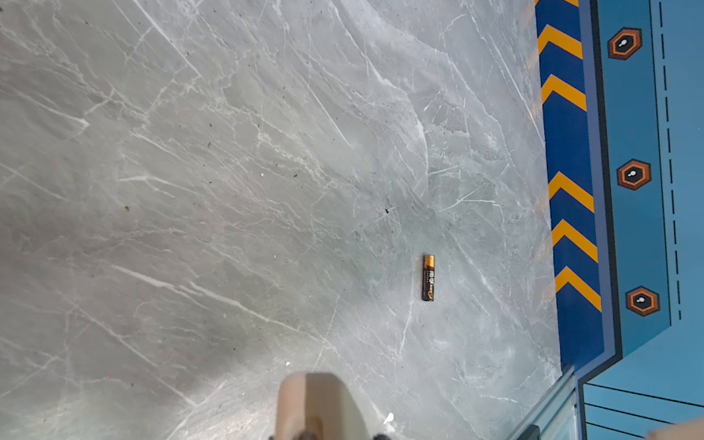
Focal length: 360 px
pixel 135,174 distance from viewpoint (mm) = 186
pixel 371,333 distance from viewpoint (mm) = 305
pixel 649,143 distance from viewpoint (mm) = 616
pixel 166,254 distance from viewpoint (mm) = 194
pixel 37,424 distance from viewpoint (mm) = 147
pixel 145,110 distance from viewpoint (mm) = 194
